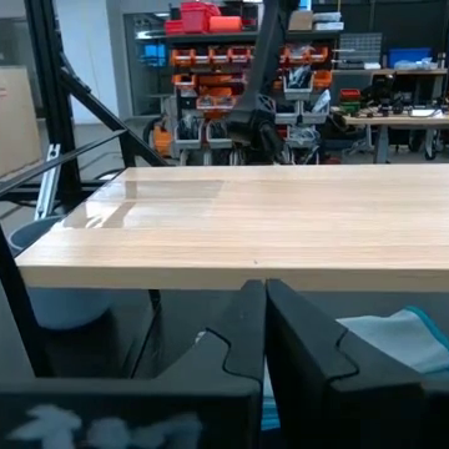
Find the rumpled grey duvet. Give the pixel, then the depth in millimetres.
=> I can't find the rumpled grey duvet in this picture.
